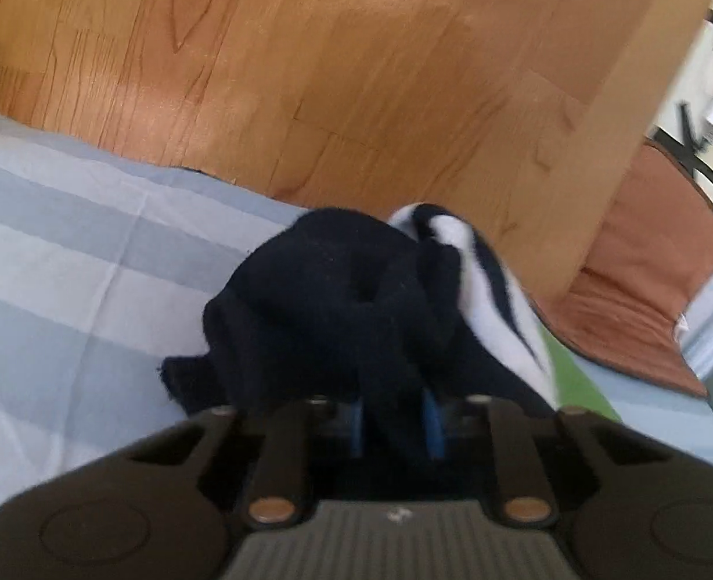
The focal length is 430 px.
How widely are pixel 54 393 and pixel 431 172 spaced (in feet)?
1.254

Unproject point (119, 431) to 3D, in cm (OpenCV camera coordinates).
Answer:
(-10.9, 6.4, 16.7)

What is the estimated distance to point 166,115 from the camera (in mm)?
359

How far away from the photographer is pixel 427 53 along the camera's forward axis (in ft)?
1.148

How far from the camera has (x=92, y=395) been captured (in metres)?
0.173

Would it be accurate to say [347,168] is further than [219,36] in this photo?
Yes

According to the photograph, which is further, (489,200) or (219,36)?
(489,200)

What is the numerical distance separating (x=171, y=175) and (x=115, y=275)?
157mm

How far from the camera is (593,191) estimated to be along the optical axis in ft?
1.432

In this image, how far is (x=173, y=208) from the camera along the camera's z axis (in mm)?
320

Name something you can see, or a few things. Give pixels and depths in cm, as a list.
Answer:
- wooden board (331, 26): 32.9 cm

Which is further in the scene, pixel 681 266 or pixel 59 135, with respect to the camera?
pixel 681 266

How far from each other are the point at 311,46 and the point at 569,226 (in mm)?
346

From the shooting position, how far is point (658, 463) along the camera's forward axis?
60 millimetres

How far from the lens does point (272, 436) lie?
0.278ft

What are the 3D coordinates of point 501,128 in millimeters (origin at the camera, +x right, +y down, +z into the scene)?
(146, -166, 401)

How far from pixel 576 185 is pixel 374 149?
23.6 centimetres

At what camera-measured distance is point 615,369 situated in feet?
1.342
